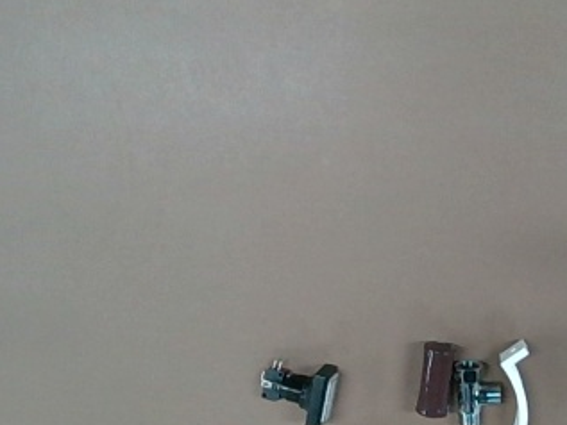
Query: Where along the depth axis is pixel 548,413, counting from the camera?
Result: 22.9 inches.
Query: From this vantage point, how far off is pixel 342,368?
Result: 24.2 inches.
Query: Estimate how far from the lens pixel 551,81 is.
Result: 21.8 inches.
